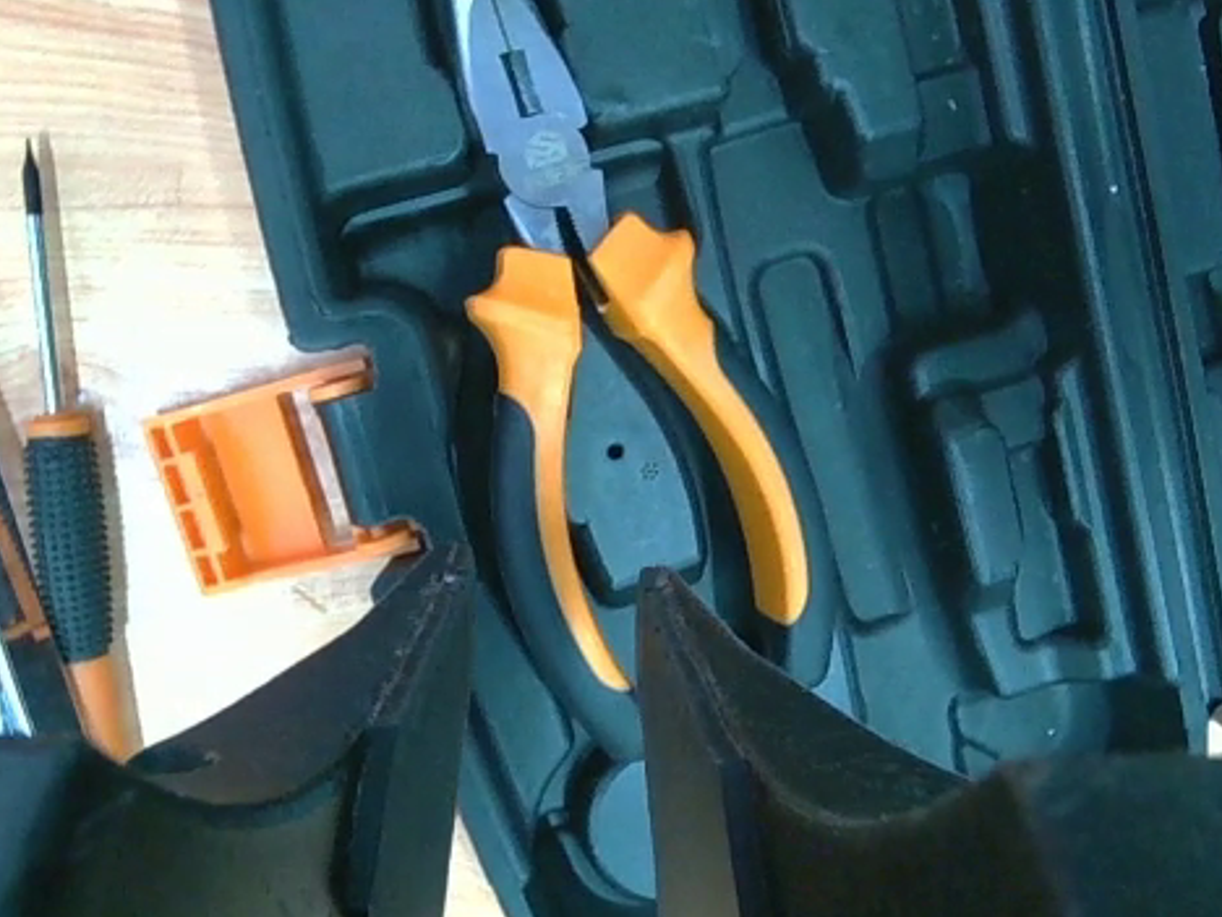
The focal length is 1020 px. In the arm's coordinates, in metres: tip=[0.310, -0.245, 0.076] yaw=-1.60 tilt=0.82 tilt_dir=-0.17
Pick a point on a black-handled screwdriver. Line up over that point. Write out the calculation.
Black-handled screwdriver: pixel (61, 440)
Where the gripper would land: (532, 556)
Offset right in the image ~ -0.084 m
Offset up in the image ~ 0.018 m
Image right, in the arm's axes = (cos(yaw), sin(yaw)) = (cos(-1.60), sin(-1.60)) = (-0.029, -1.000)
Image up, in the arm's axes = (-sin(yaw), cos(yaw)) = (1.000, -0.029)
Move = offset right * image right + offset up * image up = -0.084 * (-0.029, -1.000) + 0.018 * (1.000, -0.029) = (0.020, 0.083) m
Target = tip + move = (0.310, -0.245) + (0.020, 0.083) = (0.330, -0.162) m
Distance to move = sqrt(0.020**2 + 0.083**2) = 0.085 m
Lined up already (within 0.02 m)? 0.085 >= 0.02, so no
